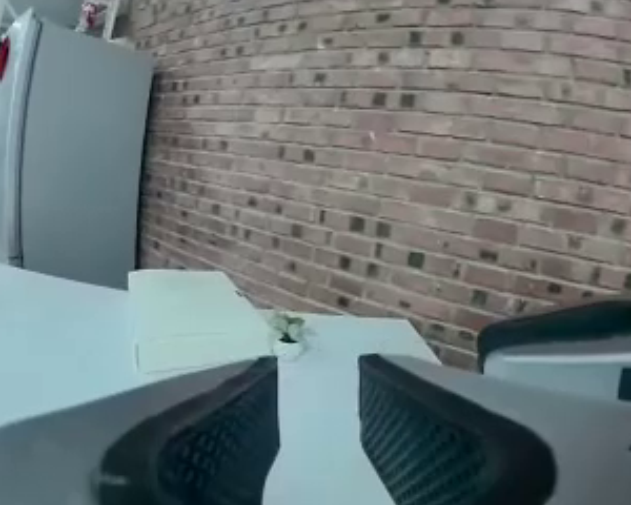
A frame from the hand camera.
Query: Depth reading at the surface at (400, 474)?
A. 2.2 in B. 3.7 in
Result: B. 3.7 in
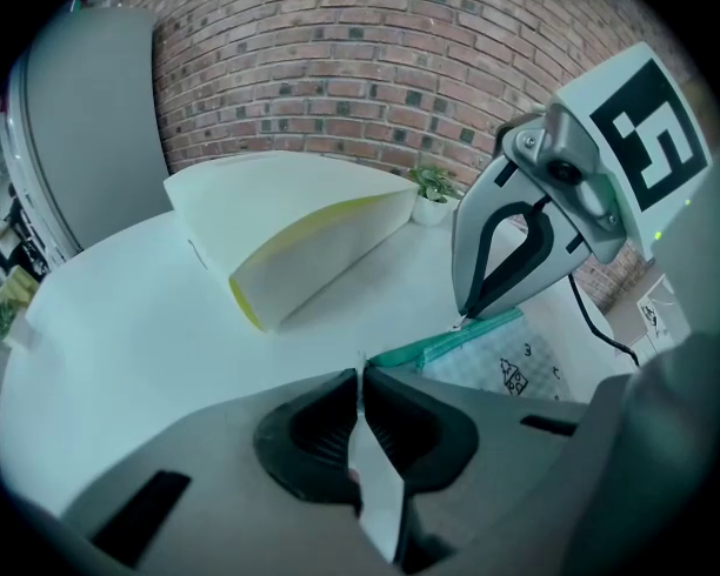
Query: Depth reading at the surface at (508, 268)?
A. 7.6 in B. 4.3 in
Result: B. 4.3 in
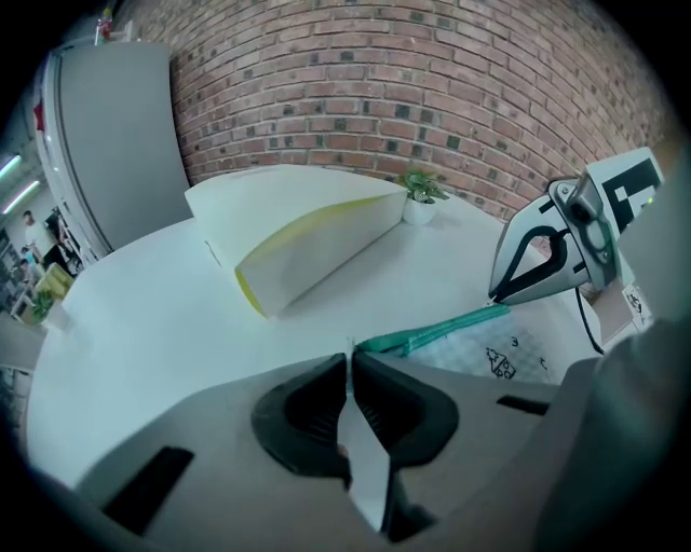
Query: Depth reading at the surface at (201, 333)?
A. 8.9 in B. 3.1 in C. 4.4 in D. 6.3 in
Result: C. 4.4 in
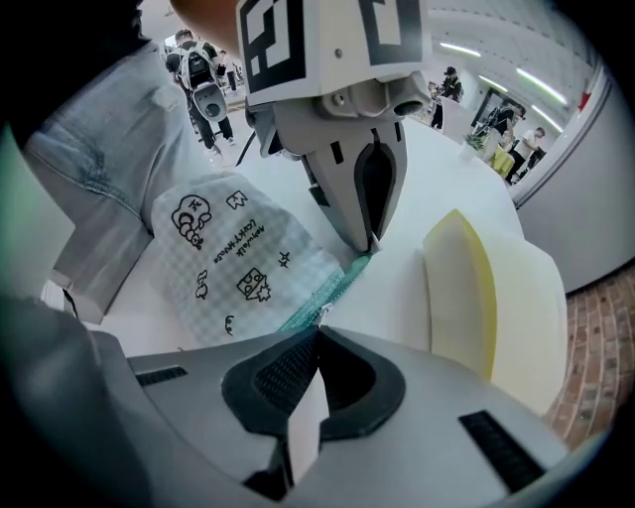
Query: Depth reading at the surface at (214, 230)?
A. 4.3 in B. 2.3 in
Result: A. 4.3 in
